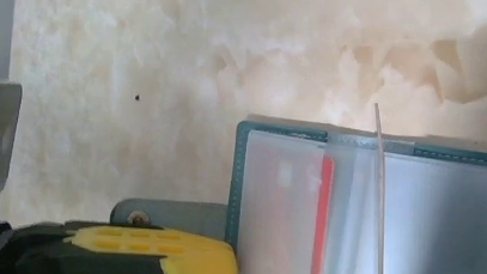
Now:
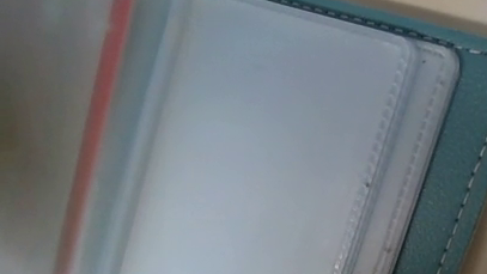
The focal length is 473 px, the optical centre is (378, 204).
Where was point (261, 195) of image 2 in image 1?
[418, 265]
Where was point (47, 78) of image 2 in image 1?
[279, 214]
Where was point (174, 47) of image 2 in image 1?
[352, 183]
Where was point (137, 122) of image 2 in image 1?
[336, 232]
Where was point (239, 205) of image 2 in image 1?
[406, 273]
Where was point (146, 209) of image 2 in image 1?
out of view
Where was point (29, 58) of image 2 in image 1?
[267, 203]
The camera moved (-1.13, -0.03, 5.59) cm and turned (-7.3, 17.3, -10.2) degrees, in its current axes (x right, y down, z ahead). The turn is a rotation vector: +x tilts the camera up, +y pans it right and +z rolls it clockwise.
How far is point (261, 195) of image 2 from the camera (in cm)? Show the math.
Same point in image 1: (418, 265)
Lens distortion: small
Without the rotation = (418, 265) rotated by (7.3, -17.3, 10.2) degrees = (268, 198)
Disparity in x = 268 - 261 = 7 px, too small to triangulate
Depth by eye: about 9.6 cm
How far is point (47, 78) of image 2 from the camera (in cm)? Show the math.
Same point in image 1: (279, 214)
Lens distortion: too large to triangulate
Depth by eye: about 11.8 cm
